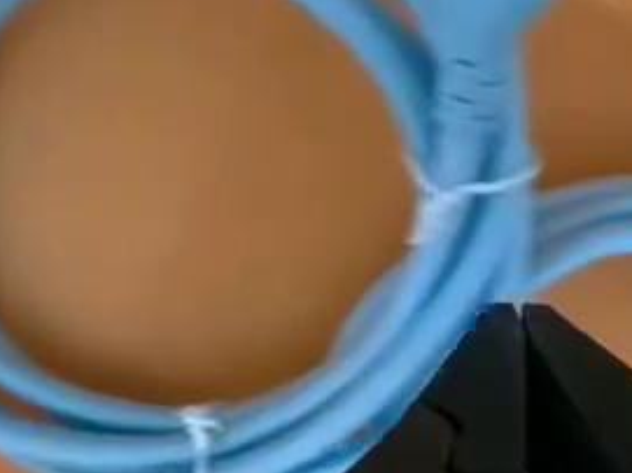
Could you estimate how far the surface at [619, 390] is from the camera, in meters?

0.073 meters.

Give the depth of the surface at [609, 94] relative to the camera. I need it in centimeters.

15.6 centimeters.

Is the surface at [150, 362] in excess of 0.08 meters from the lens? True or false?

True.

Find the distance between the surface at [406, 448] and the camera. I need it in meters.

0.065 meters.

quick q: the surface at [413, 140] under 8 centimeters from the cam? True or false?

False.

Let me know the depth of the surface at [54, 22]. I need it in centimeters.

15.4 centimeters.

